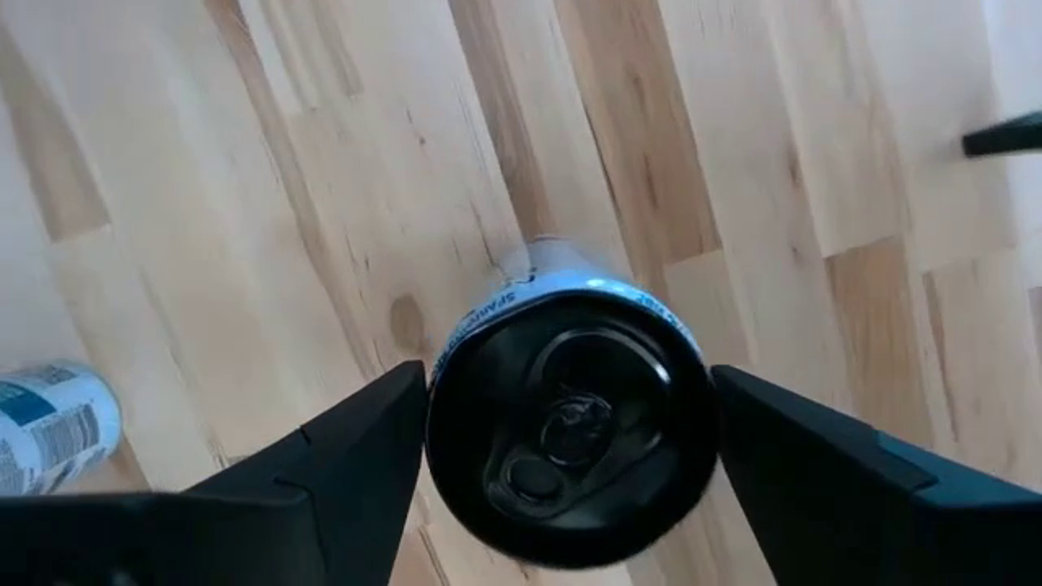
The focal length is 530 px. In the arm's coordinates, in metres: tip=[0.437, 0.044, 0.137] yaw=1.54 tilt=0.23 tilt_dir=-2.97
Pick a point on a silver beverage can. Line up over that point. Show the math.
Silver beverage can: at (570, 414)
Spot straight below the gripper: (583, 383)
Error right in the picture: about -0.003 m
Error up in the picture: about -0.001 m
Picture right, in the arm's axes = (cos(yaw), sin(yaw)) = (cos(1.54), sin(1.54)) = (0.031, 1.000)
Picture up, in the arm's axes = (-sin(yaw), cos(yaw)) = (-1.000, 0.031)
Move = error right * picture right + error up * picture up = -0.003 * (0.031, 1.000) + (-0.001) * (-1.000, 0.031) = (0.001, -0.003) m
New position = tip + move = (0.437, 0.044) + (0.001, -0.003) = (0.438, 0.041) m
Distance to move = sqrt(0.001^2 + (-0.003)^2) = 0.003 m
Already lined up (within 0.02 m)? 0.003 < 0.02, so yes
